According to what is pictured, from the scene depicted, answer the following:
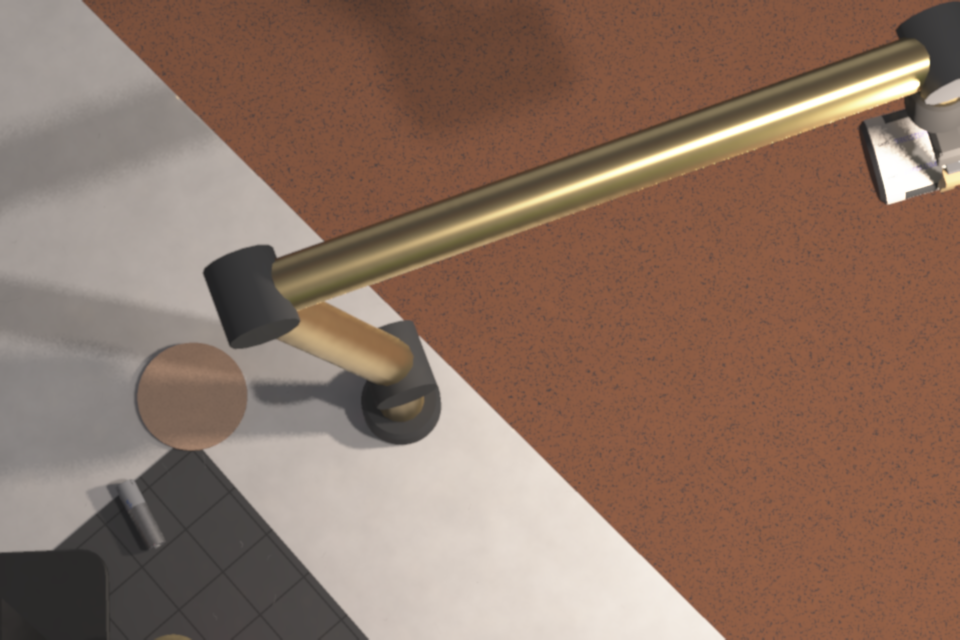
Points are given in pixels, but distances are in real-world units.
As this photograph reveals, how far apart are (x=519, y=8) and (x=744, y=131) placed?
157.4cm

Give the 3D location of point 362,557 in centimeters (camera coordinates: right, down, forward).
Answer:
(-10.6, 21.5, 284.9)

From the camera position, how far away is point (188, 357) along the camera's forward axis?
2.887 m

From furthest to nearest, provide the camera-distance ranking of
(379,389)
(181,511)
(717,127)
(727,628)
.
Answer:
1. (727,628)
2. (181,511)
3. (379,389)
4. (717,127)

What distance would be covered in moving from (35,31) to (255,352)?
377 millimetres

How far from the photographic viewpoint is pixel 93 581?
2834mm

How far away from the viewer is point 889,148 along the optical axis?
2630mm

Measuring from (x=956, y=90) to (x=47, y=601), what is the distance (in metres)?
0.972

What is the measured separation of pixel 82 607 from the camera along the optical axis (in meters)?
2.829

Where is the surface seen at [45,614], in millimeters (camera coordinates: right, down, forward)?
(-391, 265, 2828)

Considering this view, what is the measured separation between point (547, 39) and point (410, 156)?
0.226 meters

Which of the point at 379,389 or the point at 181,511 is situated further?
the point at 181,511

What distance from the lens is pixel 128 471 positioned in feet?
9.413

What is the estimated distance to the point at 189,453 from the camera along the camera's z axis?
287.1 cm

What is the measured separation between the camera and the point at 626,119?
3.860 metres

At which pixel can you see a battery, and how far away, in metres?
[140, 514], 2.839 metres

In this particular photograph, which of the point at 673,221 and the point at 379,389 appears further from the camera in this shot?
the point at 673,221

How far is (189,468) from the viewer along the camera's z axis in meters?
2.867
